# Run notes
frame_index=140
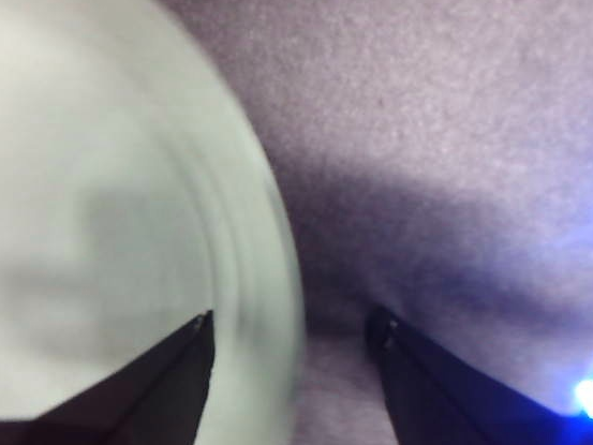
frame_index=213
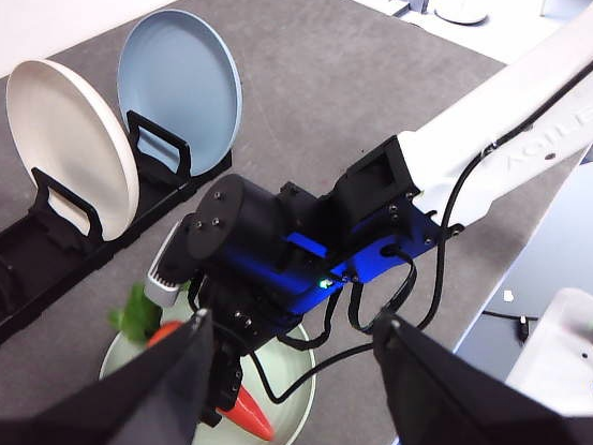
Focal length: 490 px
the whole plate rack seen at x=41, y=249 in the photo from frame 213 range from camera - 569 mm
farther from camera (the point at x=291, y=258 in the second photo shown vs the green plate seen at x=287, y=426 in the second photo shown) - the green plate seen at x=287, y=426 in the second photo shown
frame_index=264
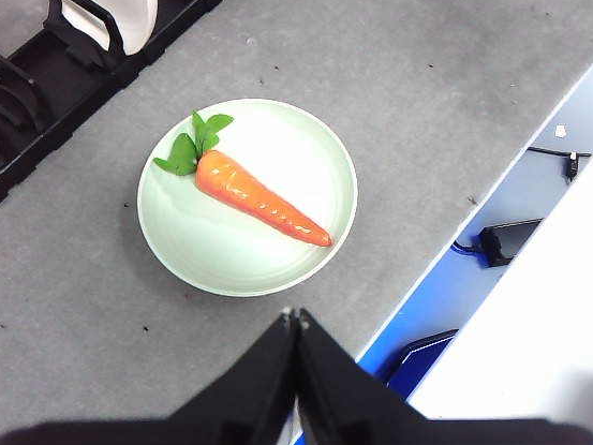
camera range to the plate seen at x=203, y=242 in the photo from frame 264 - 449 mm
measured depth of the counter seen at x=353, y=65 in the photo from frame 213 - 865 mm
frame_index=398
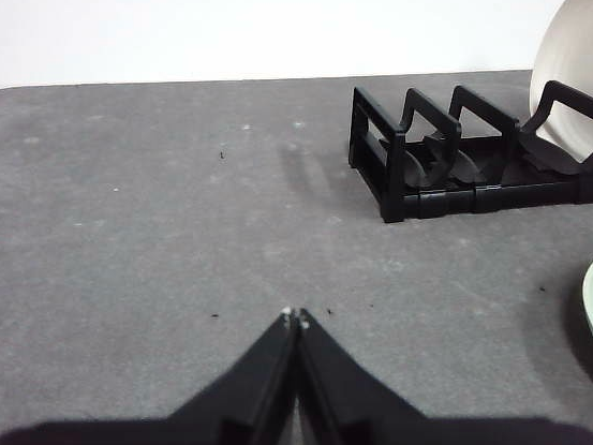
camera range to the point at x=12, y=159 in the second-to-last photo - 465 mm
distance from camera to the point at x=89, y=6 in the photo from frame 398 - 675 mm
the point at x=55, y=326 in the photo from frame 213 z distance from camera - 512 mm
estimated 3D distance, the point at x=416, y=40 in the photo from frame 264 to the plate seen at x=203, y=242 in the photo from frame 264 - 325 mm
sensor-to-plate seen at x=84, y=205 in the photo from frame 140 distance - 138 mm
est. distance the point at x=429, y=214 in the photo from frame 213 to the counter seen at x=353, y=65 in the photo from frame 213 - 623 mm
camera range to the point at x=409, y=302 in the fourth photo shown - 321 mm
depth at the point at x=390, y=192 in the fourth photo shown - 394 mm
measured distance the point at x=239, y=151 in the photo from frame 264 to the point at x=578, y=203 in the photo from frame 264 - 321 mm
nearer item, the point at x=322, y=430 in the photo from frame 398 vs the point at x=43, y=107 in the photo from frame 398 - the point at x=322, y=430 in the photo from frame 398
